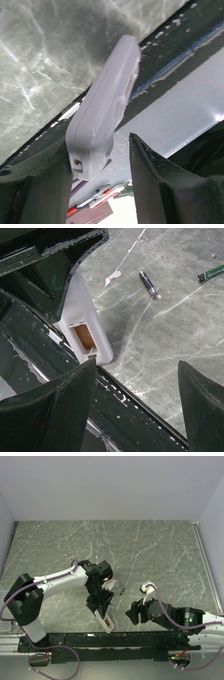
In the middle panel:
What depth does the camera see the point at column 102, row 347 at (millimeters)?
279 millimeters
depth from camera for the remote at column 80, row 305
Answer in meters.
0.240 meters
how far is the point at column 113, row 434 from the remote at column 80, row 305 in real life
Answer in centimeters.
18.1 centimeters
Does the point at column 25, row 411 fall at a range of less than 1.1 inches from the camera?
no
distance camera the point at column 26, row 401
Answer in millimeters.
79 millimeters
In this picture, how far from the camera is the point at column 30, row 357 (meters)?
0.363 meters
